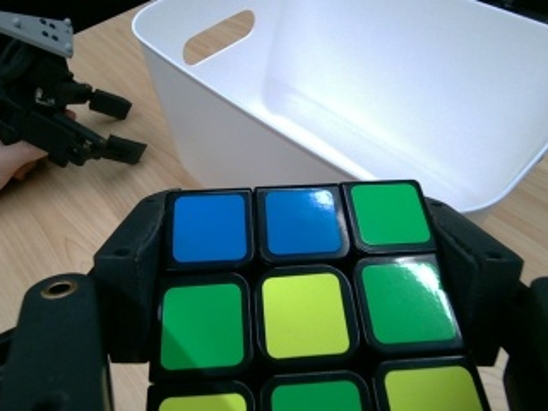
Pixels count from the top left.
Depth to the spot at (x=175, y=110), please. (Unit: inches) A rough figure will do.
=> 10 inches
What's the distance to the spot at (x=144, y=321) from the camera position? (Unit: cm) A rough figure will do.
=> 7 centimetres
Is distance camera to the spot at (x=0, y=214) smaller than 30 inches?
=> yes
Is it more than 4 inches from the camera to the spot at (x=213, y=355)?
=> no
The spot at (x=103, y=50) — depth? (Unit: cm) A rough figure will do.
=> 50 centimetres
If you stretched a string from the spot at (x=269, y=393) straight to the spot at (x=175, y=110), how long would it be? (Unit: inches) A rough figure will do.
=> 9 inches
